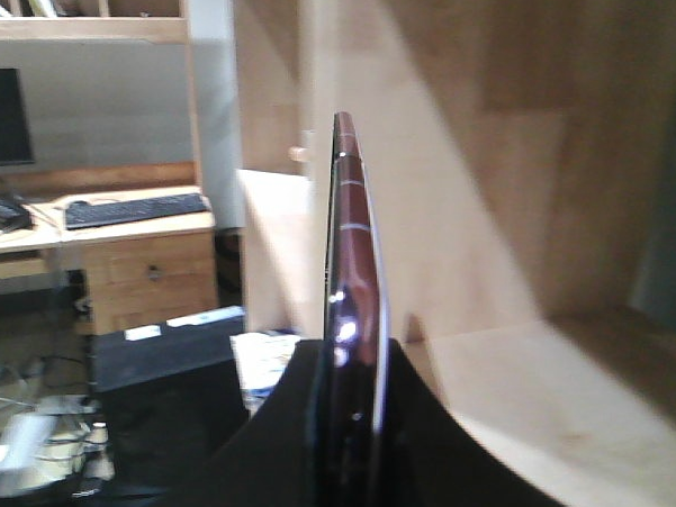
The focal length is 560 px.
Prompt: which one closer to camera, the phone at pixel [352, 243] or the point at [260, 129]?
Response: That would be the phone at pixel [352, 243].

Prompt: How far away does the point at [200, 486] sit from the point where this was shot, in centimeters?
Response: Roughly 7 cm.

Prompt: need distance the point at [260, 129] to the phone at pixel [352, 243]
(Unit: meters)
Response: Estimated: 0.88 m.

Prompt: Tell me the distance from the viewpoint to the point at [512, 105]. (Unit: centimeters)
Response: It's roughly 41 cm from the lens.

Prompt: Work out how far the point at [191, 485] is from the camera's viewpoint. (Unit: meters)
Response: It's about 0.07 m away.

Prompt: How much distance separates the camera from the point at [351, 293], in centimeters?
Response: Looks like 9 cm.

